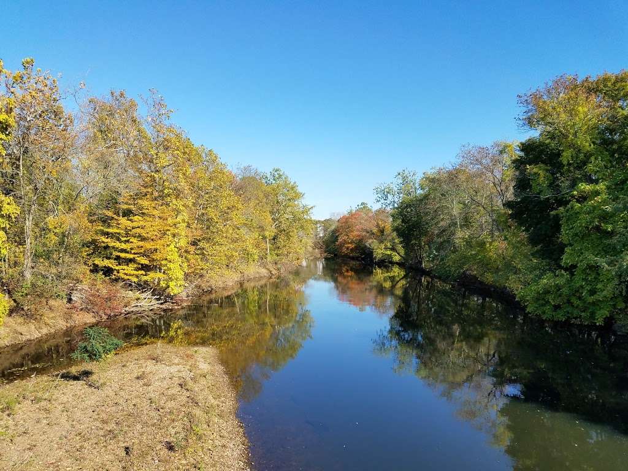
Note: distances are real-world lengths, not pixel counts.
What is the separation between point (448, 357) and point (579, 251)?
979 centimetres

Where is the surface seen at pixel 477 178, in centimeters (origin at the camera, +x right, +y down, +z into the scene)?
(1933, -671, 3884)

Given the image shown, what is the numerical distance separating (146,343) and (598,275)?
25.7 metres

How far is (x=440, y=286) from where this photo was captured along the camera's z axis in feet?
148

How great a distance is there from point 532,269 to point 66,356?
28127 millimetres

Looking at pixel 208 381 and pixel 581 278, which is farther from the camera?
pixel 581 278

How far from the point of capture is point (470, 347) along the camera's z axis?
2044 cm

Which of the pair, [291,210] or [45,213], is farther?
[291,210]

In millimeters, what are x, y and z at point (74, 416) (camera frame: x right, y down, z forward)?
(-7229, 5470, 9914)

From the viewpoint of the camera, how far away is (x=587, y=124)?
20.1 m

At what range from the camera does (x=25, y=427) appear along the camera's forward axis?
9.14 meters

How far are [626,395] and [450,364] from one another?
6.98 meters

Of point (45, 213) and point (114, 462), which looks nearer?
point (114, 462)

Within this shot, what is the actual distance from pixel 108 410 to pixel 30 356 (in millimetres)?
9191

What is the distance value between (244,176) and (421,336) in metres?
46.2

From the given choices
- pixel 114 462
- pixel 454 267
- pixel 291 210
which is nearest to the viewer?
pixel 114 462

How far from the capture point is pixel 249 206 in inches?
1789

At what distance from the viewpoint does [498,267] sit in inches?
1345

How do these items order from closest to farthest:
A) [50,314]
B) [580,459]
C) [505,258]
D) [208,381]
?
[580,459]
[208,381]
[50,314]
[505,258]

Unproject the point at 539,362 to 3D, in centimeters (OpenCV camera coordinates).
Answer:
(1222, 687, 1781)

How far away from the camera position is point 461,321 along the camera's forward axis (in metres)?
26.8

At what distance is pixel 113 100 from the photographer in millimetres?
29734

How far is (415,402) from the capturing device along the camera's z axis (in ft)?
44.9
